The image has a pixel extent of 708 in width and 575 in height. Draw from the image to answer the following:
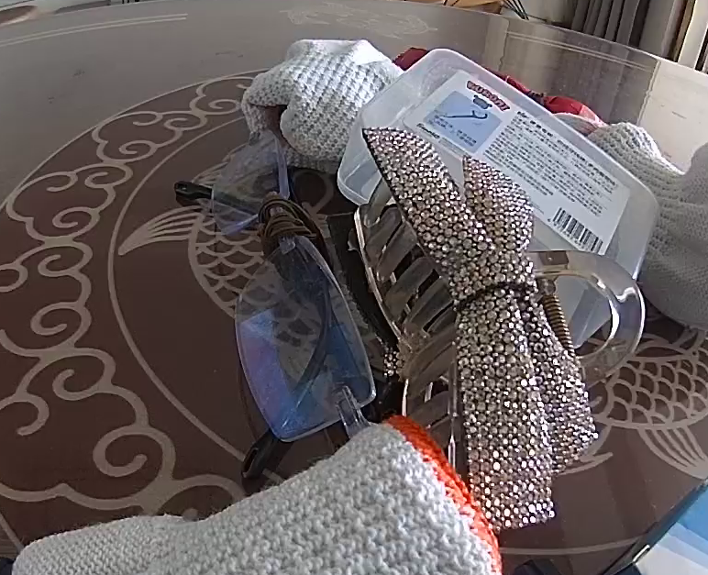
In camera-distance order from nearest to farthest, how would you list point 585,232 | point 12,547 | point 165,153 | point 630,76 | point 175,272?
point 12,547, point 585,232, point 175,272, point 165,153, point 630,76

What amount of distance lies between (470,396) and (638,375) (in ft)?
0.335

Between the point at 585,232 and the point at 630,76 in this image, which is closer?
the point at 585,232

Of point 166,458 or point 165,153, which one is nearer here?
point 166,458

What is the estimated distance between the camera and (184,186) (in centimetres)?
20.6

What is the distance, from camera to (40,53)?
1.117 feet

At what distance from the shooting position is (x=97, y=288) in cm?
16.5

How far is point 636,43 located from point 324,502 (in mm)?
2828

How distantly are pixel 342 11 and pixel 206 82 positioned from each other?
193mm

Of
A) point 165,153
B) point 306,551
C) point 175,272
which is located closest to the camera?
point 306,551

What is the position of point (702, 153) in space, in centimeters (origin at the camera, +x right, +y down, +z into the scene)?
(11.9, -5.1, 16.3)

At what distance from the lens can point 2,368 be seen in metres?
0.137

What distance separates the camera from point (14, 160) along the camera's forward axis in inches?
8.79

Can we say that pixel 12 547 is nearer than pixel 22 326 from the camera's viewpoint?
Yes

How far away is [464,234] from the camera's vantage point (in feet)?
0.361

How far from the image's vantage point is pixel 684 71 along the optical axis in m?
0.524

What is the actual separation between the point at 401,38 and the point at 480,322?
1.114ft

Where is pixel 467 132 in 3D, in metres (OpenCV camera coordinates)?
(0.034, -0.046, 0.158)

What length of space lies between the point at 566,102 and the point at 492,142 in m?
0.131

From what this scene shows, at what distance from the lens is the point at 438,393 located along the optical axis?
0.099m

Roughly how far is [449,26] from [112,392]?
0.409 meters

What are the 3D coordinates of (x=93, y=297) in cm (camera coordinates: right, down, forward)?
(-8.0, 0.1, 16.1)

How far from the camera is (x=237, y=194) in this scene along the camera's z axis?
0.206m
